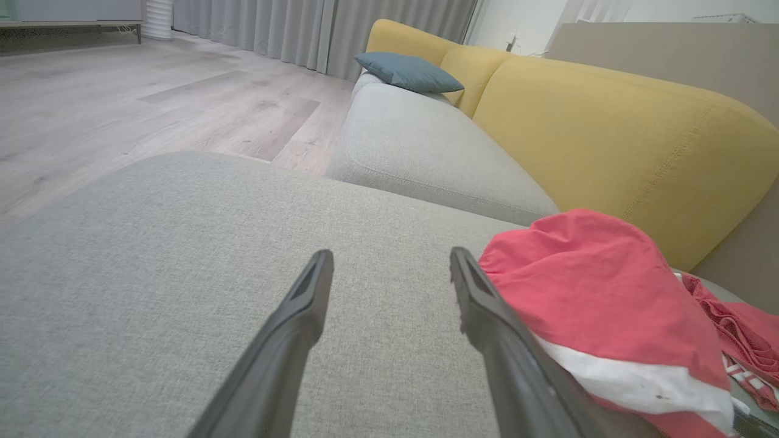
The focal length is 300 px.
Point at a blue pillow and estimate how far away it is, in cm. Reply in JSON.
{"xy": [406, 72], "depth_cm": 153.3}
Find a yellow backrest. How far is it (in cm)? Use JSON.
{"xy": [645, 149], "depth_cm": 58.9}
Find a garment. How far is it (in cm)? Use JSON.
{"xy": [580, 272], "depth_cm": 23.1}
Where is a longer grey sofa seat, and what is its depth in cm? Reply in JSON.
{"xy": [150, 269], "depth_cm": 21.4}
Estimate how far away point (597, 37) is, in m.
1.25
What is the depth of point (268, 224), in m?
0.29
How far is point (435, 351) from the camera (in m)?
0.22
